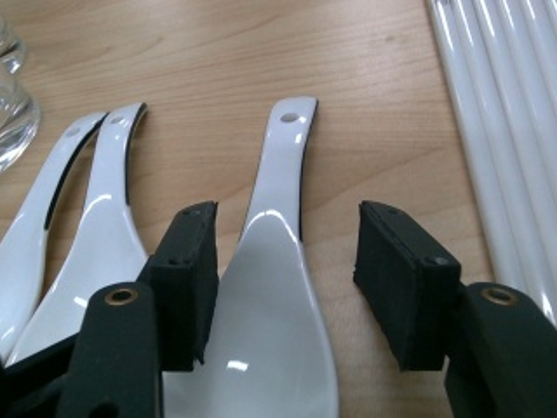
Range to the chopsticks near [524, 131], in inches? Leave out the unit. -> 4.8
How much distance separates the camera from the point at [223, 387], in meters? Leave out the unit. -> 0.083
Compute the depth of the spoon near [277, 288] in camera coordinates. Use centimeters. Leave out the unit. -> 9.9
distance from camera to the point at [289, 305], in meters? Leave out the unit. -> 0.101
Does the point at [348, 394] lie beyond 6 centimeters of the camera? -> Yes.
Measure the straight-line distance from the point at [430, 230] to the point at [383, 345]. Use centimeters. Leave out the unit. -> 3.7
